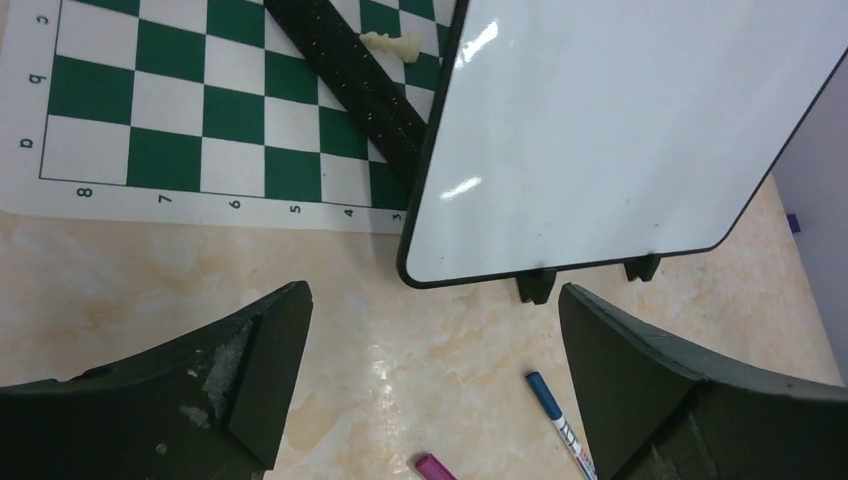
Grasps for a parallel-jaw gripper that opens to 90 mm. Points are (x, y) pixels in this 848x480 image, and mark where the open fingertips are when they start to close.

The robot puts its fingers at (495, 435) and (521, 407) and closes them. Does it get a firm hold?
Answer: No

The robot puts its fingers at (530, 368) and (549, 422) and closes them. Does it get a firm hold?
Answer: No

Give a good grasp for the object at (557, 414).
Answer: [[538, 426], [560, 400]]

